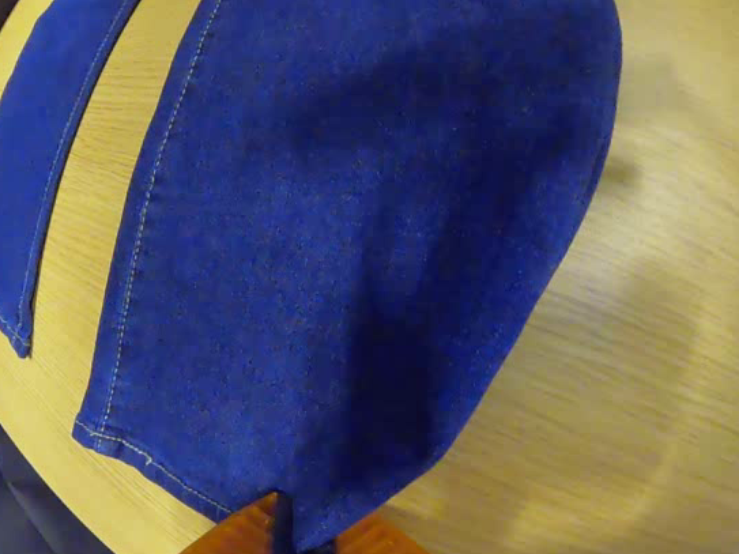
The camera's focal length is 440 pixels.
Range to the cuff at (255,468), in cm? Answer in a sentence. From the lens, the cuff at (255,468) is about 13.5 cm away.
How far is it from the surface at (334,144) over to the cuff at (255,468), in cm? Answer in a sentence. The Euclidean distance from the surface at (334,144) to the cuff at (255,468) measures 12.5 cm.
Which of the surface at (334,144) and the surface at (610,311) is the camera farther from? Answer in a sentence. From the camera's viewpoint, the farther of the surface at (334,144) and the surface at (610,311) is the surface at (334,144).
